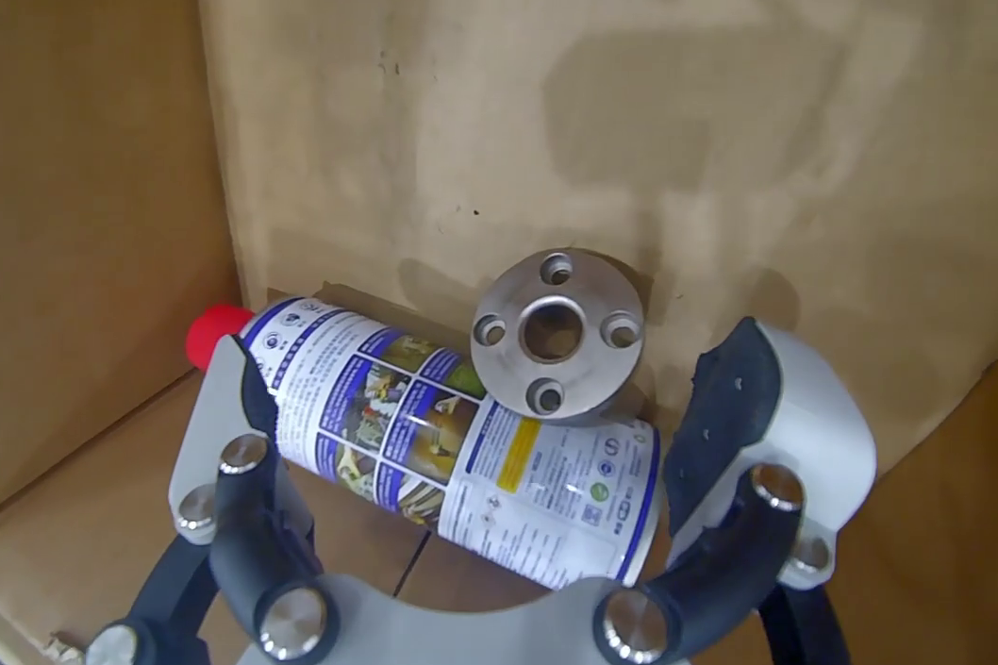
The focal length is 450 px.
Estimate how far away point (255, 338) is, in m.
0.164
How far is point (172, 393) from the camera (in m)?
0.211
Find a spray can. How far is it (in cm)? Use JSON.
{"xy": [385, 413], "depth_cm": 14.8}
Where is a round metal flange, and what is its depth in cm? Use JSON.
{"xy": [557, 330], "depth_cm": 14.7}
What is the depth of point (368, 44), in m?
0.145
